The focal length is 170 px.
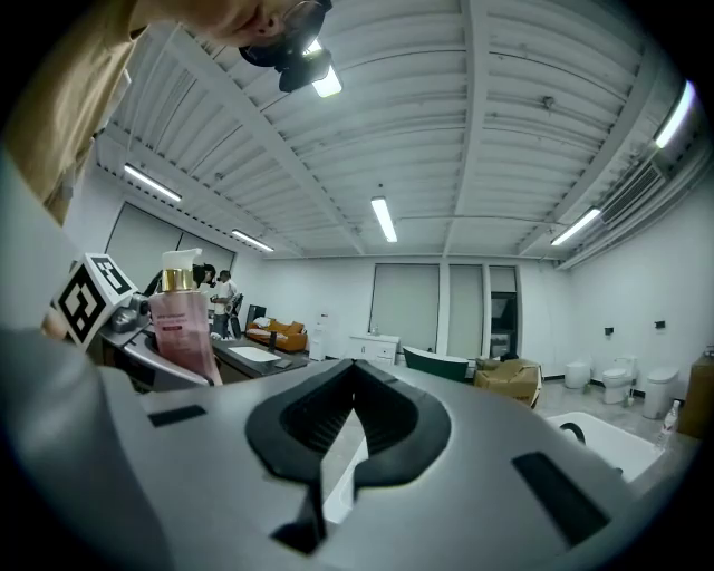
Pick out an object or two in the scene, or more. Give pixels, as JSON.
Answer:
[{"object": "bottle", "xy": [184, 325]}]

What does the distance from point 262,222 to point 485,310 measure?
508.9 cm

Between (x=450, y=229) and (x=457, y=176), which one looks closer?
(x=457, y=176)

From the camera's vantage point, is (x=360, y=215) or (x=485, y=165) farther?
(x=360, y=215)

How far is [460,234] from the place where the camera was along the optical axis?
2842 millimetres

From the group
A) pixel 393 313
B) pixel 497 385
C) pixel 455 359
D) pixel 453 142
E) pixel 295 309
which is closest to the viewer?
pixel 453 142

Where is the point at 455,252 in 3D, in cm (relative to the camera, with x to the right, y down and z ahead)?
(211.2, -59.4, 328.9)

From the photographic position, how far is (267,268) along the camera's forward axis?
532.2 cm

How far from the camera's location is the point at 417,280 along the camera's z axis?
3.73m

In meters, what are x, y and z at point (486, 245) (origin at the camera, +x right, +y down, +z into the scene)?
(2.749, -0.729, 3.018)

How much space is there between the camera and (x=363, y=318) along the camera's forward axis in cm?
387.1

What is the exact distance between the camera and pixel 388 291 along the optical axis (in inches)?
153.26

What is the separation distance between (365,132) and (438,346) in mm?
3729

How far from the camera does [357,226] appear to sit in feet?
10.19

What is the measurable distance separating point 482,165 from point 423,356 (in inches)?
114.41

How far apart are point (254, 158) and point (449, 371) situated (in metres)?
4.30

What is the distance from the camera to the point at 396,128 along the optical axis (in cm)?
124.8

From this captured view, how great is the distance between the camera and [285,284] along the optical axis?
16.029 feet
